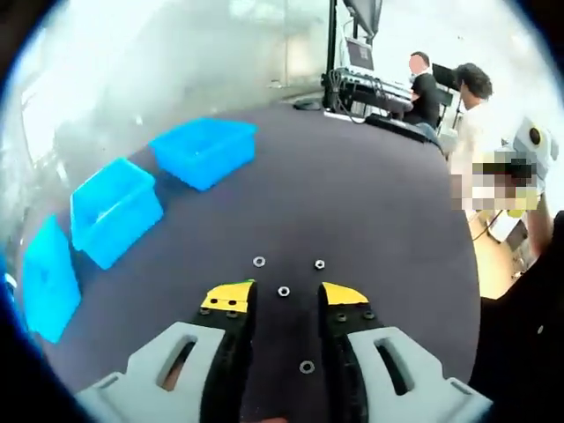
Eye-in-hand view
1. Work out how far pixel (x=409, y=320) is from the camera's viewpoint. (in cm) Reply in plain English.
It's about 10.6cm away.
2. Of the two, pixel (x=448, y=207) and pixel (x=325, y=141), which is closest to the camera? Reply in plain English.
Pixel (x=448, y=207).
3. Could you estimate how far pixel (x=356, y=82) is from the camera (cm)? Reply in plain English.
That's 48.0cm.
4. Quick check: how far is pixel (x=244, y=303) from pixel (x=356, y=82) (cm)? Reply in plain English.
Around 63.8cm, point to point.
